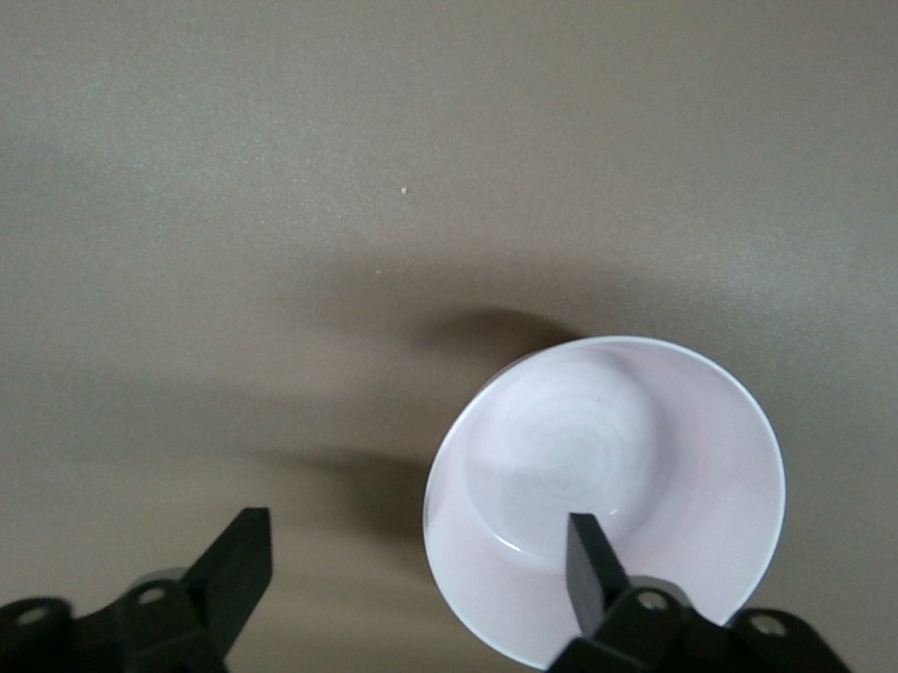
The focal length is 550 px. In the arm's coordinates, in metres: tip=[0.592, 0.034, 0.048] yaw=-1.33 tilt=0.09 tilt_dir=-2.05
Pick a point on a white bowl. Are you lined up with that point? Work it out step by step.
White bowl: at (627, 431)
Going straight down, the gripper lands at: (418, 477)
Gap right in the picture: about 0.085 m
Gap up in the picture: about 0.017 m
Picture right, in the arm's axes = (cos(yaw), sin(yaw)) = (cos(-1.33), sin(-1.33)) = (0.238, -0.971)
Picture up, in the arm's axes = (-sin(yaw), cos(yaw)) = (0.971, 0.238)
Move = gap right * picture right + gap up * picture up = 0.085 * (0.238, -0.971) + 0.017 * (0.971, 0.238) = (0.037, -0.078) m
New position = tip + move = (0.592, 0.034) + (0.037, -0.078) = (0.629, -0.044) m
Distance to move = sqrt(0.037^2 + (-0.078)^2) = 0.086 m
Lined up (within 0.02 m)? 0.086 >= 0.02, so no
